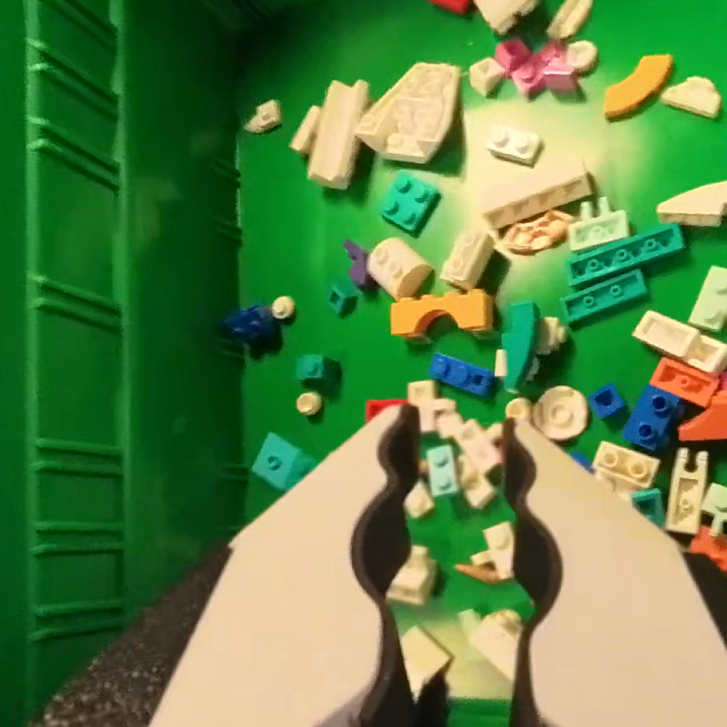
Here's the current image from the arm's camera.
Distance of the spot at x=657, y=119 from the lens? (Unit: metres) 0.193 metres from the camera.
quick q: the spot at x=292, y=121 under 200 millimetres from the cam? Nope.
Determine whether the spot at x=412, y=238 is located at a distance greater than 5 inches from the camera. Yep.
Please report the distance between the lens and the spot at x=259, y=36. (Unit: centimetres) That's 29.0 centimetres.
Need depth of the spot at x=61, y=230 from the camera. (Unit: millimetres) Depth: 214 millimetres.
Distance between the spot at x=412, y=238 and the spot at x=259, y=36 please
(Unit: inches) About 4.5 inches apart.
